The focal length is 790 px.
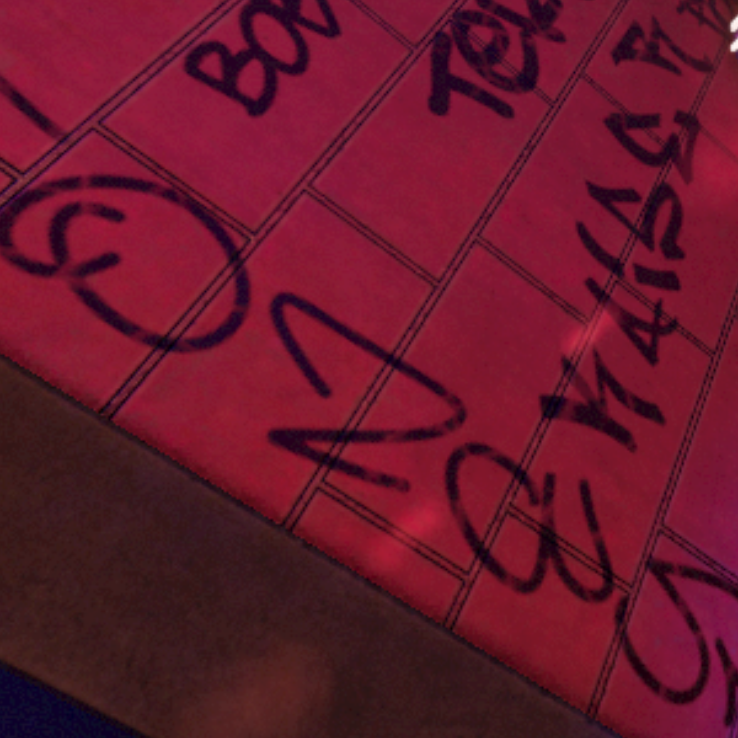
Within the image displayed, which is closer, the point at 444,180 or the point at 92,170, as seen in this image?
the point at 92,170

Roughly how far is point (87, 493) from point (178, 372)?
17.0 inches

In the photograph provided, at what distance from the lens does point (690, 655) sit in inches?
88.8

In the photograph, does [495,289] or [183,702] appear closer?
[183,702]

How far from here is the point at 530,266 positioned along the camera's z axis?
8.59ft

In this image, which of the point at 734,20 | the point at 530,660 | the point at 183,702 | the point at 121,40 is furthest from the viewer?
the point at 734,20

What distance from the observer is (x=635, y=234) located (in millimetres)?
2848

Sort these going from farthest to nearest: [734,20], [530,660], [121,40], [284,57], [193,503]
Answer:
[734,20] → [284,57] → [121,40] → [530,660] → [193,503]

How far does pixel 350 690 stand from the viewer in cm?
177

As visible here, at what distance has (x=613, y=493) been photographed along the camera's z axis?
7.84 ft

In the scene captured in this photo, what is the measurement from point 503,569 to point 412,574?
28cm

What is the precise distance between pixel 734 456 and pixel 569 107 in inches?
57.2

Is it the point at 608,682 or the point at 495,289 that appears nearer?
the point at 608,682

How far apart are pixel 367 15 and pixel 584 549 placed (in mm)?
1913

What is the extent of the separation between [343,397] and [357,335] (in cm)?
20

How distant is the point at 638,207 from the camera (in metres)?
2.91

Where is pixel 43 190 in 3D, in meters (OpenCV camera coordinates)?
(-0.78, -0.43, 2.18)

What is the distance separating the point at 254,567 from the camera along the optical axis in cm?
181

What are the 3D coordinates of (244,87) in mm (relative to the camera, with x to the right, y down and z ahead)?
(-339, -826, 2502)

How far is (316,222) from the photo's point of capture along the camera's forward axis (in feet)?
7.89

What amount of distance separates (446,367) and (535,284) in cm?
49

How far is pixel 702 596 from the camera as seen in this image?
7.71ft

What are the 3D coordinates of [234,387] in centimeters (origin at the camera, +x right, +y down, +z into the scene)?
(-33, 6, 213)
